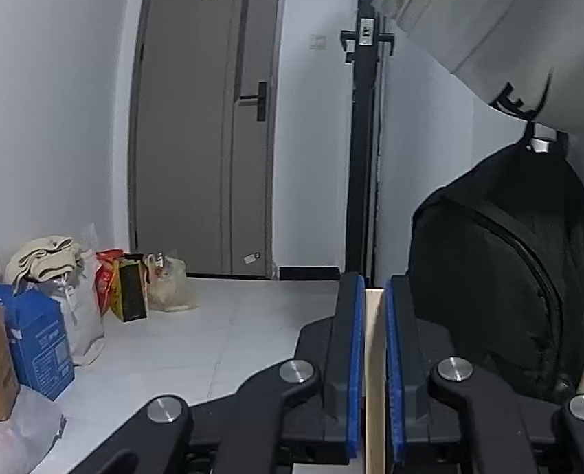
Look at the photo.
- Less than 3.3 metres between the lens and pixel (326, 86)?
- yes
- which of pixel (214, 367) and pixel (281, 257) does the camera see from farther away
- pixel (281, 257)
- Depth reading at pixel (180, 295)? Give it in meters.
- 1.86 metres
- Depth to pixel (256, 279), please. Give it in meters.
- 2.37 metres
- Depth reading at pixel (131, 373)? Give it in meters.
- 1.28 metres
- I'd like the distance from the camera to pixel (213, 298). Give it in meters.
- 2.01 metres
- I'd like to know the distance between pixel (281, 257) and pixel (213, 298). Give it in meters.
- 0.51 metres
